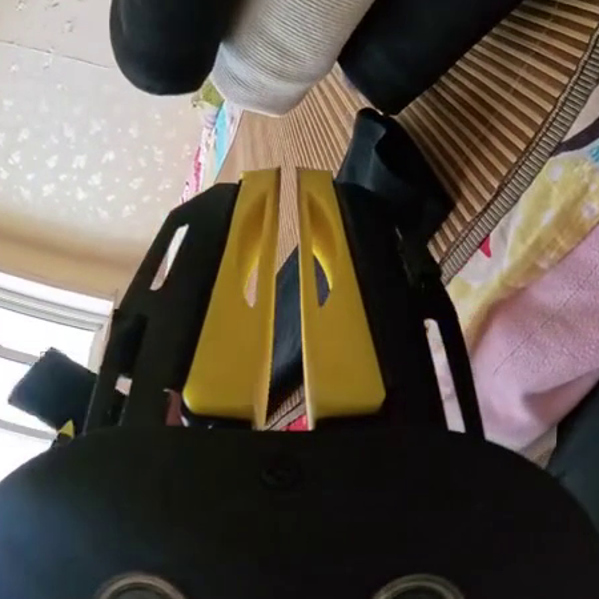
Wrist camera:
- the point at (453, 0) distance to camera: 12.5 cm
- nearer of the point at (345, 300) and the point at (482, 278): The point at (345, 300)
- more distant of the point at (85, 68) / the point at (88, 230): The point at (88, 230)
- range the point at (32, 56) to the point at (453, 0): 188.5 cm
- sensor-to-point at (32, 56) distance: 115.3 cm
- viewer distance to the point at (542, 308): 15.9 cm
